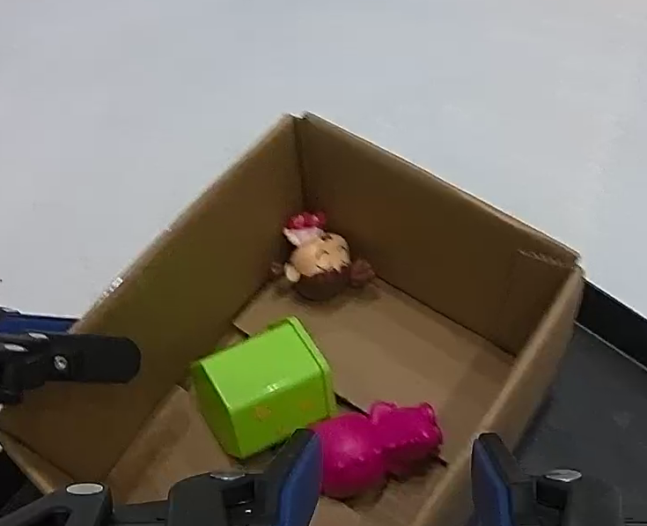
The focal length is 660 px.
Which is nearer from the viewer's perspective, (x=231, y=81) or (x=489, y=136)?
(x=489, y=136)

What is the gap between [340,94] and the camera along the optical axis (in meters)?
0.480

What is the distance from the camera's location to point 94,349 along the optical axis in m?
0.253

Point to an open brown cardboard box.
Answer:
(544, 315)

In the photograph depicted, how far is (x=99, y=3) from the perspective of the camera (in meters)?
0.591

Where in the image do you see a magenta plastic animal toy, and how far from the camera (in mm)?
(377, 445), 279 mm

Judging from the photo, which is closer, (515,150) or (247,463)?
(247,463)

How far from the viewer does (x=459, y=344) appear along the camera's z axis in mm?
338

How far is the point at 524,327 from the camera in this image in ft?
1.008

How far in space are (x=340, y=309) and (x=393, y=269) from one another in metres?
0.037

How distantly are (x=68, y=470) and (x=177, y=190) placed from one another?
20.9cm

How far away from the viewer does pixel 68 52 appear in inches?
21.45

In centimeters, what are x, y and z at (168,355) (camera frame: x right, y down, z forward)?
(-7.7, 4.5, 31.7)

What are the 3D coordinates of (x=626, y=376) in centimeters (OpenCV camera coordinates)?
(16.6, 6.2, 33.0)

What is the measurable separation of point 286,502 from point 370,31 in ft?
1.604

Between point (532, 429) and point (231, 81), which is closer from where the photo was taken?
point (532, 429)

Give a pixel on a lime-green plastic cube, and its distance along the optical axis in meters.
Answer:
(264, 388), 0.282 meters

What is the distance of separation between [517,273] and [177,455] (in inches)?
7.51

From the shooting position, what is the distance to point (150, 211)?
0.424m

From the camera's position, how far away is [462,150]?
440 mm
